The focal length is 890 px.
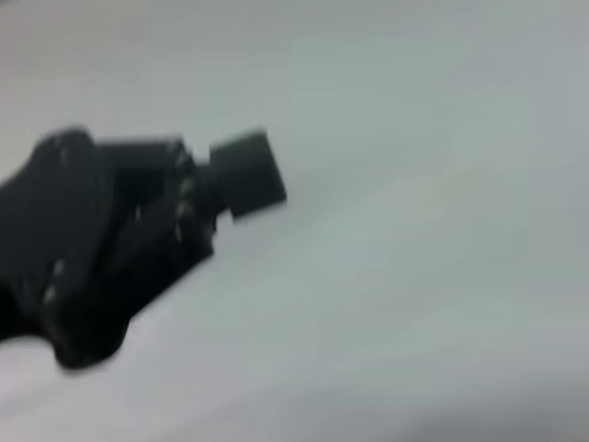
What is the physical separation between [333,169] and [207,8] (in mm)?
171

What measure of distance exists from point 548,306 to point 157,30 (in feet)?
0.98

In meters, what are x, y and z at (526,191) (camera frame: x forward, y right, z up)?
(0.372, 0.097, 0.012)

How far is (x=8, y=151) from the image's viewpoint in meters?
0.48

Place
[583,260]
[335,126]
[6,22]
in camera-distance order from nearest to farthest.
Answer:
[583,260]
[335,126]
[6,22]

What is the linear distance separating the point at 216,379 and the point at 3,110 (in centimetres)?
24.1

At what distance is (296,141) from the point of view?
0.43 meters

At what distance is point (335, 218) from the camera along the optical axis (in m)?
0.39

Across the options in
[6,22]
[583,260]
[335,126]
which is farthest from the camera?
[6,22]

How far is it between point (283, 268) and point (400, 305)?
5.6cm

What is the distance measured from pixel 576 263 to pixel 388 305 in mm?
74

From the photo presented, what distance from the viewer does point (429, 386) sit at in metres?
0.32

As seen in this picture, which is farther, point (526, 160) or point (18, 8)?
point (18, 8)

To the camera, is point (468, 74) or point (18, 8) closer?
point (468, 74)

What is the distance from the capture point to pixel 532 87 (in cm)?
41.4

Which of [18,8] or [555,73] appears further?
[18,8]

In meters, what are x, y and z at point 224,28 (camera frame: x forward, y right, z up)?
(0.512, -0.040, 0.110)

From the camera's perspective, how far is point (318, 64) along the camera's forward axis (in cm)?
46.9

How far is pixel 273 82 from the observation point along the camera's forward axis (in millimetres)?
468

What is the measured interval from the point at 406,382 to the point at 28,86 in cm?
30.5

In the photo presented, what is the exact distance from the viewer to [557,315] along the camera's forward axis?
1.077 feet

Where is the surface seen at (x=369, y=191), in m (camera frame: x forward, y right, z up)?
(0.396, 0.033, 0.013)

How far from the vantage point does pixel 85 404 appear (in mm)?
359
